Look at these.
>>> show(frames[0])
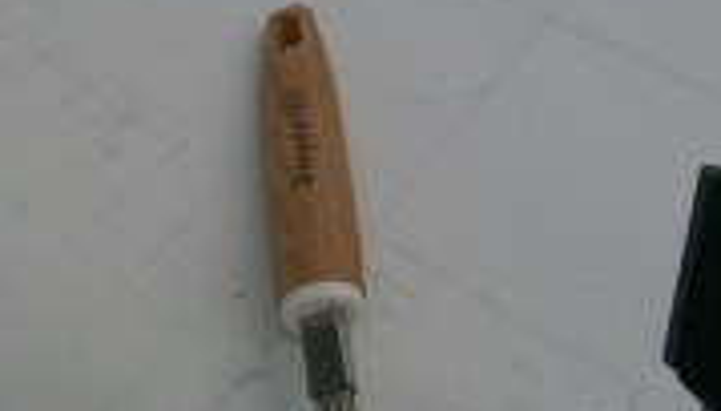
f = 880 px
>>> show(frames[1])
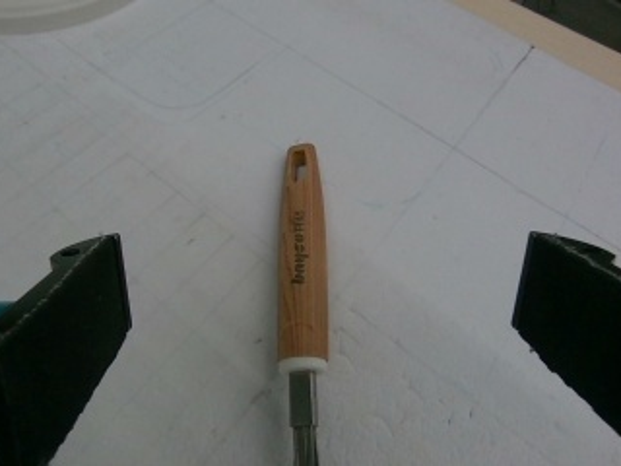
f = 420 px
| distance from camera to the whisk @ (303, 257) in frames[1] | 7.4 inches |
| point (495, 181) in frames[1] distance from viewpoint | 9.9 inches |
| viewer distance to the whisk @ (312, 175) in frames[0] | 9.0 inches |
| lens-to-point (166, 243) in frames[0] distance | 9.0 inches |
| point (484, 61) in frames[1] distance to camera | 11.9 inches |
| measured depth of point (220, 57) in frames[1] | 10.5 inches |
